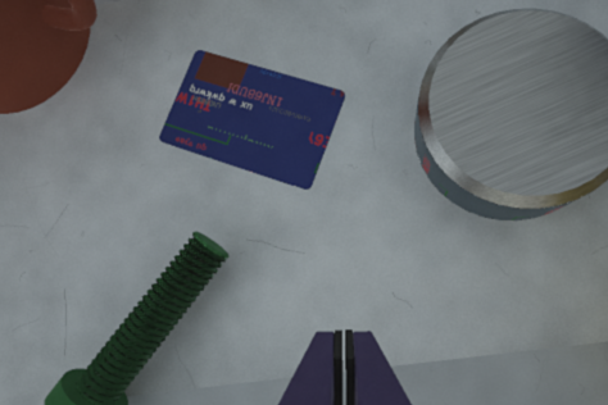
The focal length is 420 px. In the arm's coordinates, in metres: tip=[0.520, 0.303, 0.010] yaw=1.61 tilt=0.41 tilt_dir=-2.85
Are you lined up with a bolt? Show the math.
Bolt: pixel (132, 345)
Where the gripper would land: (358, 335)
Offset right in the image ≈ -0.095 m
Offset up in the image ≈ -0.003 m
Image right, in the arm's axes = (cos(yaw), sin(yaw)) = (cos(1.61), sin(1.61)) = (-0.039, 0.999)
Image up, in the arm's axes = (-sin(yaw), cos(yaw)) = (-0.999, -0.039)
Move = offset right × image right + offset up × image up = -0.095 × (-0.039, 0.999) + (-0.003) × (-0.999, -0.039) = (0.007, -0.095) m
New position = tip + move = (0.520, 0.303) + (0.007, -0.095) = (0.527, 0.208) m
Distance to move = √(0.007² + (-0.095)²) = 0.095 m
Lined up (within 0.02 m)? 0.095 ≥ 0.02, so no
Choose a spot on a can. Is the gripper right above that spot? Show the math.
Can: pixel (525, 114)
Where the gripper would land: (358, 335)
Offset right in the image ≈ 0.068 m
Offset up in the image ≈ 0.086 m
Image right, in the arm's axes = (cos(yaw), sin(yaw)) = (cos(1.61), sin(1.61)) = (-0.039, 0.999)
Image up, in the arm's axes = (-sin(yaw), cos(yaw)) = (-0.999, -0.039)
Move = offset right × image right + offset up × image up = 0.068 × (-0.039, 0.999) + 0.086 × (-0.999, -0.039) = (-0.089, 0.065) m
New position = tip + move = (0.520, 0.303) + (-0.089, 0.065) = (0.431, 0.368) m
Distance to move = √((-0.089)² + 0.065²) = 0.110 m
Lined up (within 0.02 m)? 0.110 ≥ 0.02, so no
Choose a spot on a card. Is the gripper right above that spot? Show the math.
Card: pixel (253, 118)
Where the gripper would land: (358, 335)
Offset right in the image ≈ -0.052 m
Offset up in the image ≈ 0.107 m
Image right, in the arm's axes = (cos(yaw), sin(yaw)) = (cos(1.61), sin(1.61)) = (-0.039, 0.999)
Image up, in the arm's axes = (-sin(yaw), cos(yaw)) = (-0.999, -0.039)
Move = offset right × image right + offset up × image up = -0.052 × (-0.039, 0.999) + 0.107 × (-0.999, -0.039) = (-0.105, -0.056) m
New position = tip + move = (0.520, 0.303) + (-0.105, -0.056) = (0.415, 0.247) m
Distance to move = √((-0.105)² + (-0.056)²) = 0.119 m
Lined up (within 0.02 m)? 0.119 ≥ 0.02, so no
